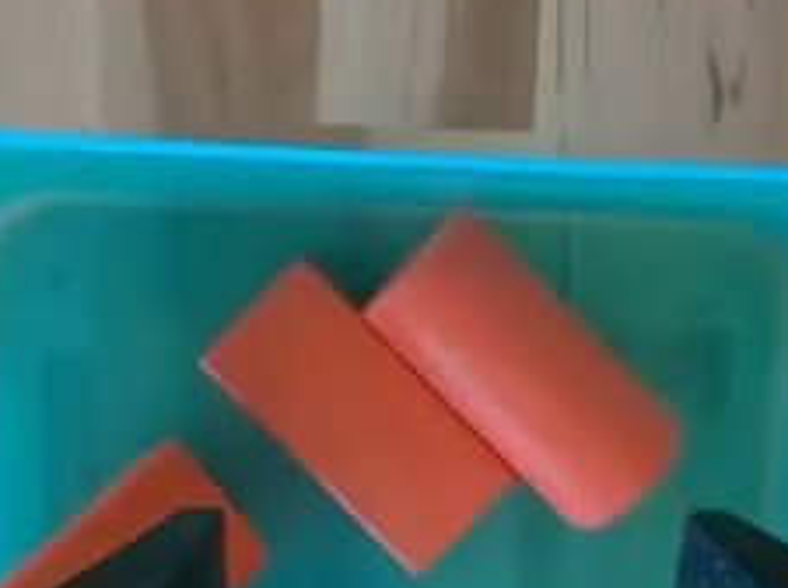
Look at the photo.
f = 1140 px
Were the orange bar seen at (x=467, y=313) and the orange block seen at (x=302, y=362) swapped, would the camera then see the orange block seen at (x=302, y=362) to the left or right of the orange bar? Answer: right
After mirroring the image horizontally, which of the two has the larger x coordinate, the orange bar or the orange block seen at (x=302, y=362)? Answer: the orange block
